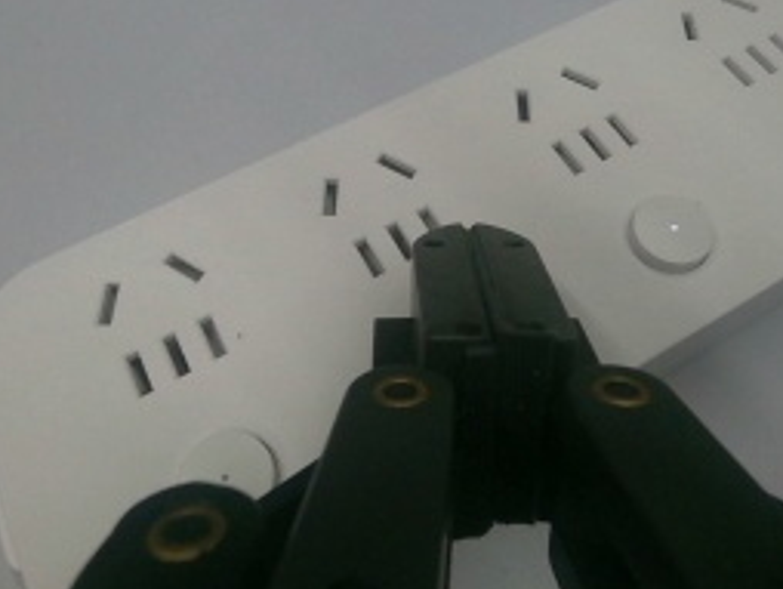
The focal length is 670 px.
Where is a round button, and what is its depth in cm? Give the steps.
Location: (673, 232)
Edges: (630, 235), (713, 235)
Size in the image = 713 - 630 = 83 px
Real size ≈ 1.5 cm
Distance from the camera = focal length * real size / size in the image = 670 * 1.5 / 83 = 12.1 cm
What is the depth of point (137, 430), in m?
0.104
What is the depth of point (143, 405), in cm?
10.5
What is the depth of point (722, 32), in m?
0.140
